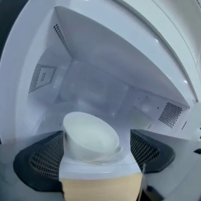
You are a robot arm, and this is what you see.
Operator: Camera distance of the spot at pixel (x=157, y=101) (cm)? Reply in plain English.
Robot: The camera is separated from the spot at pixel (x=157, y=101) by 23.1 centimeters.
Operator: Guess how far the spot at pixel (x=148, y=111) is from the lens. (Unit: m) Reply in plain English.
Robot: The spot at pixel (x=148, y=111) appears at a camera distance of 0.251 meters.
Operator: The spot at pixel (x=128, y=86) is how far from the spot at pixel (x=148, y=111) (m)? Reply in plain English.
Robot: The vector from the spot at pixel (x=148, y=111) to the spot at pixel (x=128, y=86) has a length of 0.152 meters.
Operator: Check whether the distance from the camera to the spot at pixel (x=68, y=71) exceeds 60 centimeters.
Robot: No.
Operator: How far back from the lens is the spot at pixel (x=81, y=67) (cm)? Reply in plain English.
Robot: The camera sees the spot at pixel (x=81, y=67) at a depth of 29.9 centimeters.
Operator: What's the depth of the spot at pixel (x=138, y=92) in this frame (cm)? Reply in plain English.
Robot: The camera sees the spot at pixel (x=138, y=92) at a depth of 31.4 centimeters.
